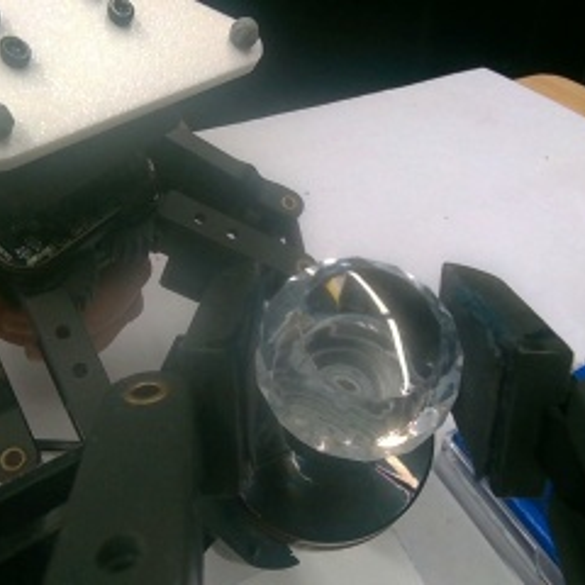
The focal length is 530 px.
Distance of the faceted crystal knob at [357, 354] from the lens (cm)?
8.9 cm
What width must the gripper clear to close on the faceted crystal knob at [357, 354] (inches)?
1.3 in
